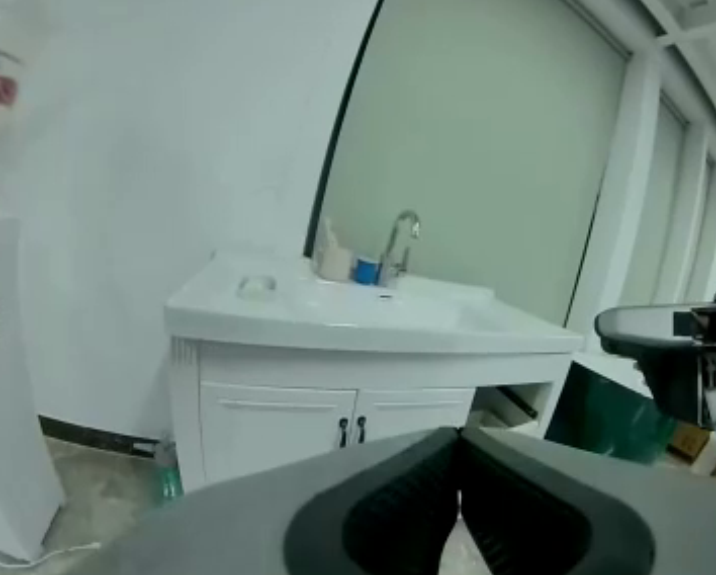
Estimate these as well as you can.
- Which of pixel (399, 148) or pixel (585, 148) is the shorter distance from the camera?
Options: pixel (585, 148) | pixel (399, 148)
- pixel (399, 148)
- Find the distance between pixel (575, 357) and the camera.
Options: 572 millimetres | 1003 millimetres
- 1003 millimetres
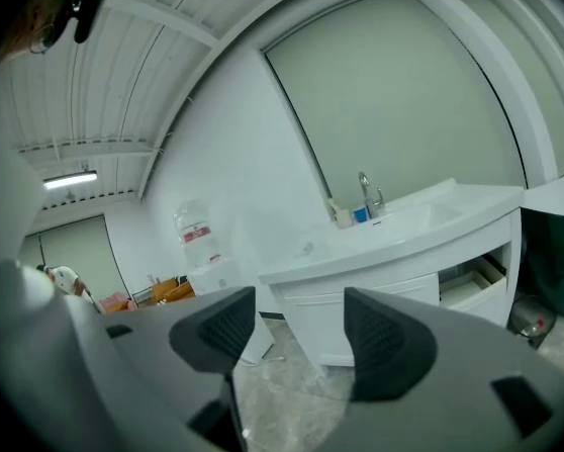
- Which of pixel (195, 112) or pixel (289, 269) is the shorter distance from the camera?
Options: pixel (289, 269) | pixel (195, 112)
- pixel (289, 269)
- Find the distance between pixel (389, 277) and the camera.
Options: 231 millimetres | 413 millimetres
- 413 millimetres
